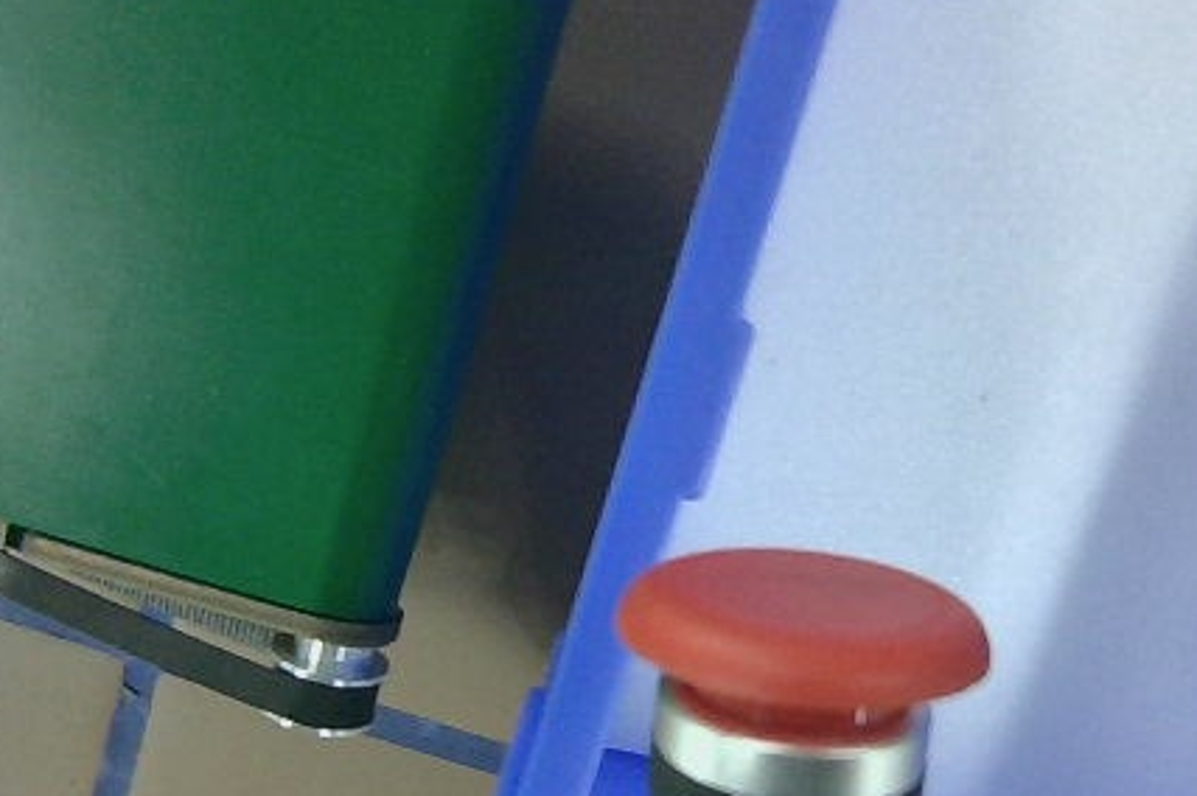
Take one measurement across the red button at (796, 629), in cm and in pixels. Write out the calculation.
Real span ≈ 4.1 cm
Endpoints: (617, 624), (984, 636)
Apparent span = sqrt((984 - 617)^2 + (636 - 624)^2) = 367 px
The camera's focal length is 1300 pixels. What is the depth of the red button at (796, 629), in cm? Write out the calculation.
Distance = focal length * real span / apparent span = 1300 * 4.1 / 367 = 14.5 cm
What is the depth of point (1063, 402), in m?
0.317
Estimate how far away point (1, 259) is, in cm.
26.7
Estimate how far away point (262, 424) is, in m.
0.275
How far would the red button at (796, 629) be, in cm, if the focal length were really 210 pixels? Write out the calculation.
Distance = focal length * real span / apparent span = 210 * 4.1 / 367 = 2.3 cm
